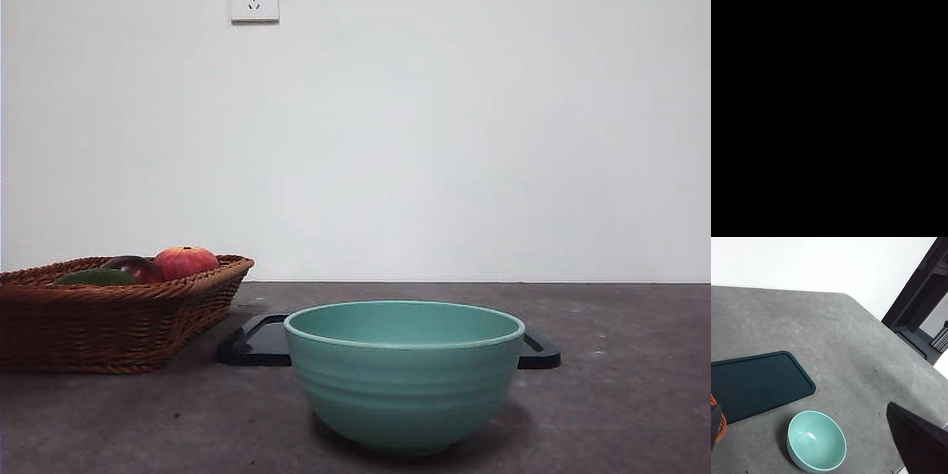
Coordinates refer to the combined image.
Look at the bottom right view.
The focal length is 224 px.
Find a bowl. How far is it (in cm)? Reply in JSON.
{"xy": [816, 441], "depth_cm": 47.2}
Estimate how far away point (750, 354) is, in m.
0.608
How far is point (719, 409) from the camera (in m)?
0.121
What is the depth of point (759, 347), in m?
0.642
